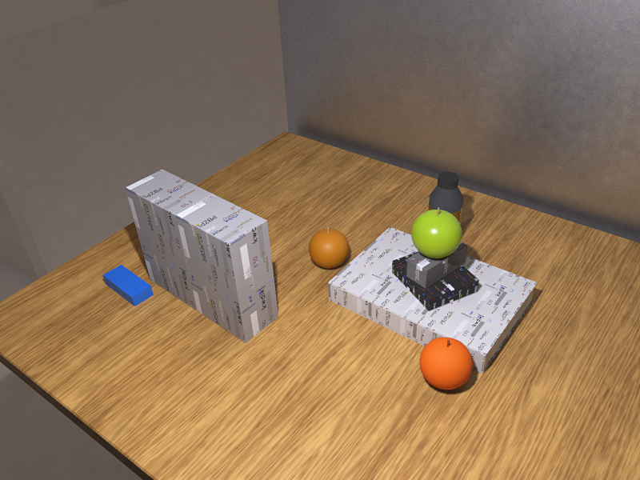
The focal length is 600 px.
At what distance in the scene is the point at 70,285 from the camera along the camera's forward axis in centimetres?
91.7

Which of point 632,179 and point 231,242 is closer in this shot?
point 231,242

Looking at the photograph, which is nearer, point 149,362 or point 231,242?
point 231,242

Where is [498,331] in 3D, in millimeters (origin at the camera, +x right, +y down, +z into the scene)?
(223, 114, 755)

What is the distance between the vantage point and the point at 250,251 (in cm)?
74.1

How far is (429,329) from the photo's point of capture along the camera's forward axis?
765 mm

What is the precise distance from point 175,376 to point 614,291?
611 mm

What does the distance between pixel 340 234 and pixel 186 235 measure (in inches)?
9.53

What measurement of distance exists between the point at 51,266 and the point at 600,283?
6.792ft

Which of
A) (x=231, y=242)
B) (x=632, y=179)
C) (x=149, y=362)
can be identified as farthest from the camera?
(x=632, y=179)

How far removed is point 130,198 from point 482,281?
1.624 ft

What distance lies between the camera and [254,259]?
751 mm

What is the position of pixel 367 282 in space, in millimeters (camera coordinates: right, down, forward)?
(66, 59, 840)

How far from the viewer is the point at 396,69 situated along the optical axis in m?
1.08

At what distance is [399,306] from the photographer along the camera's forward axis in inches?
31.44

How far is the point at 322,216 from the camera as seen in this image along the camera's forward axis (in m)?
1.03

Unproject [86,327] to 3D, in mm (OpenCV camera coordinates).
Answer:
(-324, 122, 841)

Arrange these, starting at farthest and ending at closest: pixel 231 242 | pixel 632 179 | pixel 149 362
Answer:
1. pixel 632 179
2. pixel 149 362
3. pixel 231 242

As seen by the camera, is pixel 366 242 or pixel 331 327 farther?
pixel 366 242

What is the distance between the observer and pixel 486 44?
95.4 cm

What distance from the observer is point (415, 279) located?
2.622 feet

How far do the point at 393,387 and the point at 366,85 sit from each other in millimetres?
620

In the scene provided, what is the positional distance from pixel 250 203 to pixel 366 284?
0.33 metres
